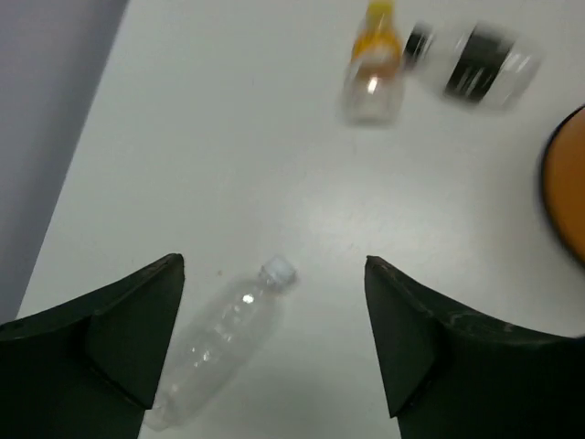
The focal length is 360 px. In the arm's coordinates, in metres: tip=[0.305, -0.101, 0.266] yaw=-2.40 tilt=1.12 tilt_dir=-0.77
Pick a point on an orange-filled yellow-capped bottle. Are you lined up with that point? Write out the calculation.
Orange-filled yellow-capped bottle: at (372, 91)
Spot straight below the gripper: (310, 290)
Gap right in the image ≈ 0.078 m
Gap up in the image ≈ 0.230 m
Image right, in the arm's axes = (cos(yaw), sin(yaw)) = (cos(-2.40), sin(-2.40)) = (-0.737, -0.675)
Image up, in the arm's axes = (-sin(yaw), cos(yaw)) = (0.675, -0.737)
Move = gap right * image right + gap up * image up = 0.078 * (-0.737, -0.675) + 0.230 * (0.675, -0.737) = (0.098, -0.222) m
Goal = tip + move = (0.305, -0.101) + (0.098, -0.222) = (0.403, -0.323) m
Distance to move = sqrt(0.098^2 + (-0.222)^2) = 0.243 m
Lined up (within 0.02 m)? 0.243 >= 0.02, so no
